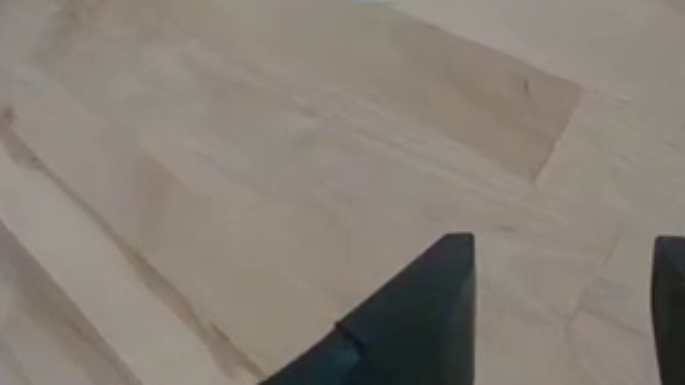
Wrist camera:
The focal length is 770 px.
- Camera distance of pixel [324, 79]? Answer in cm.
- 42.1 centimeters
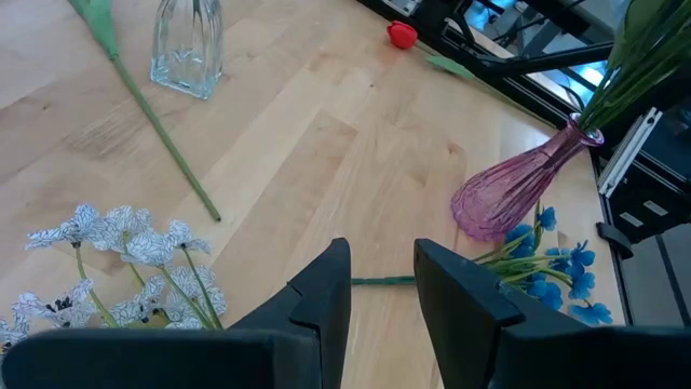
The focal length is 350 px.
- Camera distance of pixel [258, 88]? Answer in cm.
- 37.4 centimeters
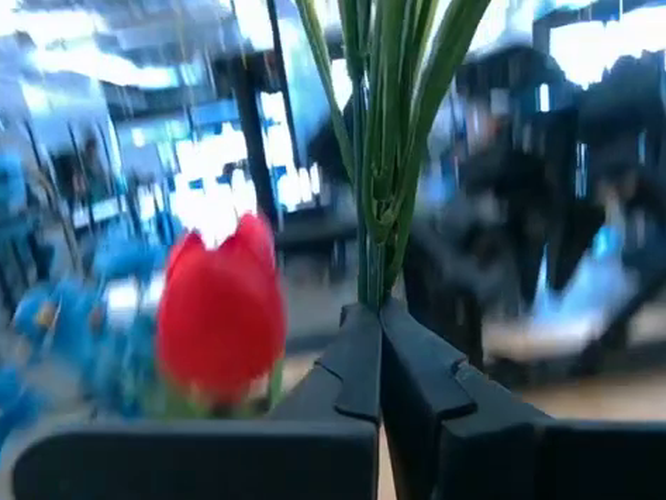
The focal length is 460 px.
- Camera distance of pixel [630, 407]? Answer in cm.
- 50.2 centimeters
